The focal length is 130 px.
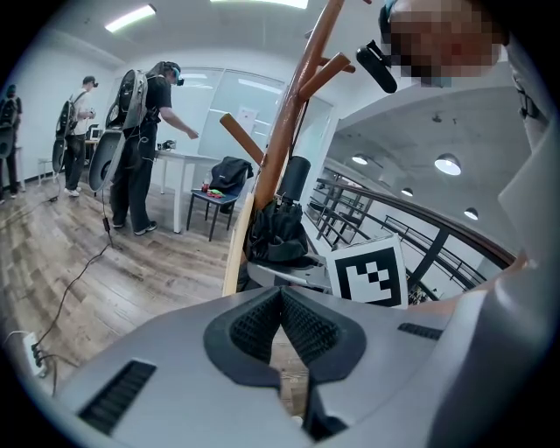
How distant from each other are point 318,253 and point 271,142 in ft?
5.706

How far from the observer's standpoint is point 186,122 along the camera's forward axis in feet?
5.850

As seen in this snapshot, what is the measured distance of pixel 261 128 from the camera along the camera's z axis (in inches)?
79.93

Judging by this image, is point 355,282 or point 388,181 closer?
point 355,282

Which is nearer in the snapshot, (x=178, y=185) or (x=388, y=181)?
(x=178, y=185)

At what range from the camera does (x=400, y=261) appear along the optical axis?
9.0 centimetres

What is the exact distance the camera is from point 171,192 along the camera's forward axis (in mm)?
2122

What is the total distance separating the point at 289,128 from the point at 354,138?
6101 millimetres

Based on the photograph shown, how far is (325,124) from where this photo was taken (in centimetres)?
213.7

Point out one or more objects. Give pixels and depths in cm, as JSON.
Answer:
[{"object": "umbrella", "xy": [278, 232], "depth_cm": 17.3}, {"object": "pole", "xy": [284, 131], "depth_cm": 17.7}]

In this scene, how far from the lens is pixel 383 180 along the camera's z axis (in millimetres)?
4292

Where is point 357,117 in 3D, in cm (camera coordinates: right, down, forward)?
(135.0, -180.2, 174.1)

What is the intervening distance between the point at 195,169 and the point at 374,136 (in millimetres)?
5479

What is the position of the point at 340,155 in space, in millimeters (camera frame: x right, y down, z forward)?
(2484, -2685, 4747)

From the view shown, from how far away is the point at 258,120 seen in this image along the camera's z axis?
1971 mm

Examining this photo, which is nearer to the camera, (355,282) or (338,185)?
(355,282)

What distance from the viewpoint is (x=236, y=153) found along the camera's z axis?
2.154m

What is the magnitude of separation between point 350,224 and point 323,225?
1.823 feet
